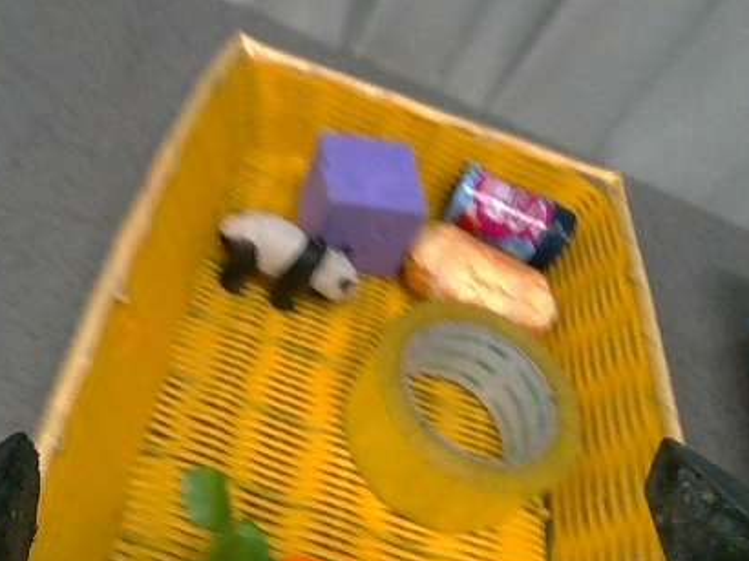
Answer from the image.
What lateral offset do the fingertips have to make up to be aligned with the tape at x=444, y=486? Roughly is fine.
right 3 inches
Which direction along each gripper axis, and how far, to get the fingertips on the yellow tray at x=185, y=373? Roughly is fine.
left 2 inches / down 6 inches / forward 9 inches
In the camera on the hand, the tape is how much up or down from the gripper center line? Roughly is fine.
down 6 inches
